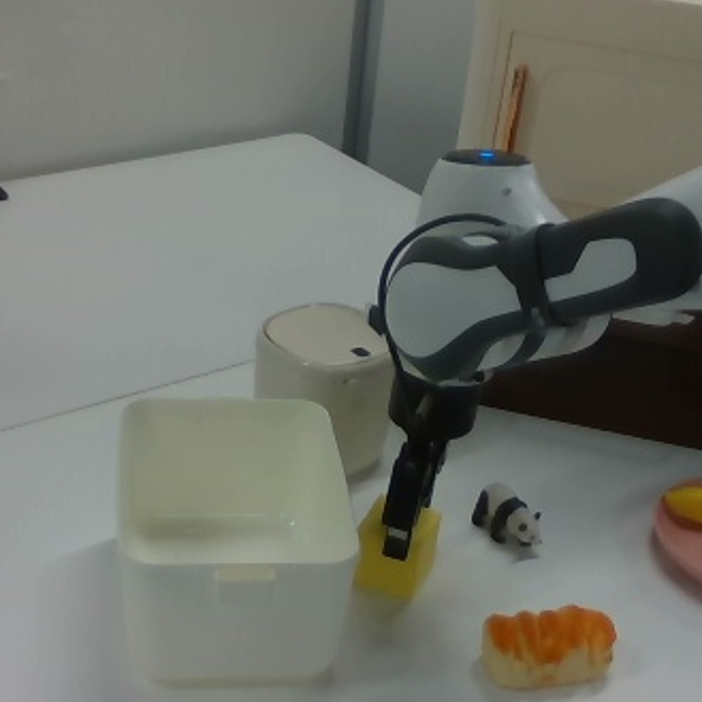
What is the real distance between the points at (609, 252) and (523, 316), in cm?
7.7
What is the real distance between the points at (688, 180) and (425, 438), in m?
0.363
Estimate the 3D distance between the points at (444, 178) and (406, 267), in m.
0.115
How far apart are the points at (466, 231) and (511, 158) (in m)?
0.064
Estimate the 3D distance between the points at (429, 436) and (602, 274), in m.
0.310
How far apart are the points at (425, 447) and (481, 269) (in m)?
0.250
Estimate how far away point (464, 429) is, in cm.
107.7
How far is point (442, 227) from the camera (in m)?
0.985
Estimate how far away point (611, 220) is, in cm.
78.1
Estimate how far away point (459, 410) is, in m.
1.062
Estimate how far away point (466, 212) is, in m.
0.972
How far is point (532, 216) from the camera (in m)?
0.950
